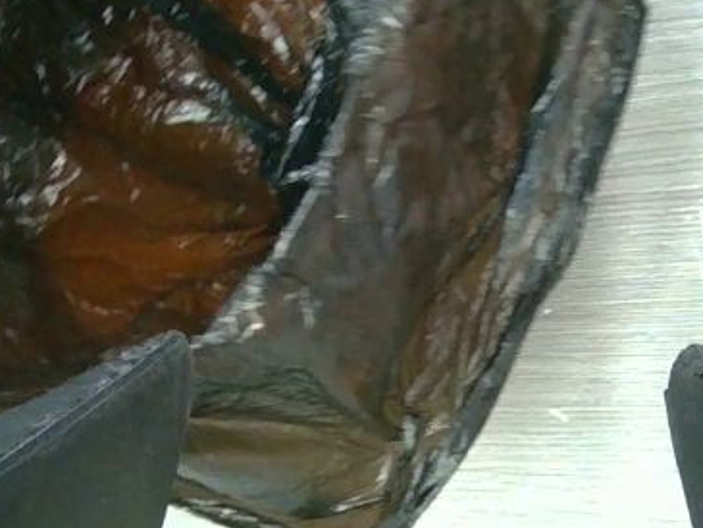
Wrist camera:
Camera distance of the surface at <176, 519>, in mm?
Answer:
485 mm
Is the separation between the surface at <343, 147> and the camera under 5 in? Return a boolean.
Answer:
False
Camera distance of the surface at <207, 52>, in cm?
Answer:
40.3 cm
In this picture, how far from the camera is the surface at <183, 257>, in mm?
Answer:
400 mm
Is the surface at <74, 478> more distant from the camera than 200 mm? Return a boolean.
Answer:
False
